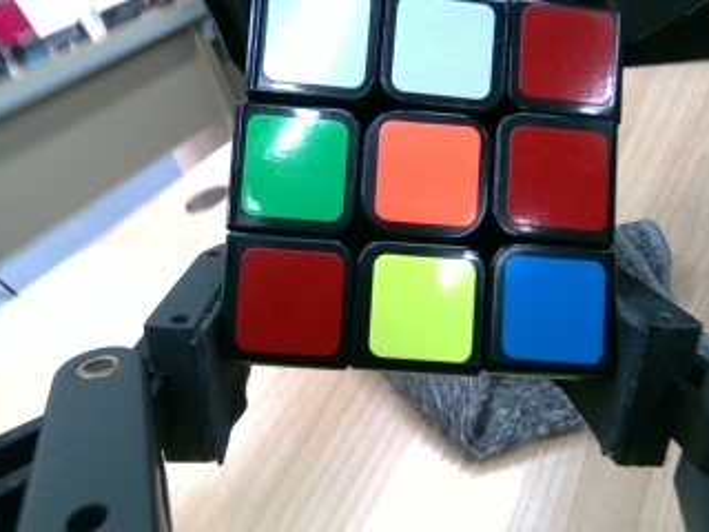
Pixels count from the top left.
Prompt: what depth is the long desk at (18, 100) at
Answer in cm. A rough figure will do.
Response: around 130 cm

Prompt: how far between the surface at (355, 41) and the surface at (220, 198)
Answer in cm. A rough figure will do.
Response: around 41 cm

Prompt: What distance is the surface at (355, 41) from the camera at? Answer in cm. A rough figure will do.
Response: around 8 cm

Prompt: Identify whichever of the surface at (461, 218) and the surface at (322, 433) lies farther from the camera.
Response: the surface at (322, 433)

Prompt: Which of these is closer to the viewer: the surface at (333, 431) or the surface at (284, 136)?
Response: the surface at (284, 136)

